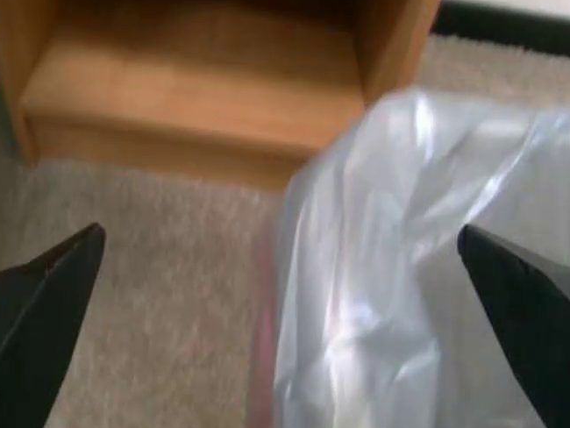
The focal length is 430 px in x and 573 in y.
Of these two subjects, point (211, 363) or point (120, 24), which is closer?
point (211, 363)

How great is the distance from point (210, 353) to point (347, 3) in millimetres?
396

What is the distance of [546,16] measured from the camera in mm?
721

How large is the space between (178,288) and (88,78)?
0.647 feet

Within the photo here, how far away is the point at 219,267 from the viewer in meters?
0.43

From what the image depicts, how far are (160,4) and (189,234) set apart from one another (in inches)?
9.22

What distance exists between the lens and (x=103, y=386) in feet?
1.17

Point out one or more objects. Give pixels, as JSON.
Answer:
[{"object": "bag", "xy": [381, 297]}]

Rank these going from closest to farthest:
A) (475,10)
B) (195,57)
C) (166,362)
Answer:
(166,362), (195,57), (475,10)

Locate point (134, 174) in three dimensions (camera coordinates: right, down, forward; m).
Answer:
(-0.169, -0.033, 0.464)

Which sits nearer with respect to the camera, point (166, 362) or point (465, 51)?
point (166, 362)

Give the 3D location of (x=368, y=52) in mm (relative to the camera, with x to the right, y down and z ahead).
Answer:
(91, -134, 489)

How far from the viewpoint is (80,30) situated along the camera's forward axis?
474mm

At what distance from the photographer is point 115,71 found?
0.45 m

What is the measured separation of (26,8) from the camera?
1.346 feet

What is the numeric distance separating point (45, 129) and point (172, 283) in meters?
0.19

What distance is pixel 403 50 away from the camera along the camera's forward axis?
39.8 centimetres

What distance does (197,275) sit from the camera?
0.42 metres
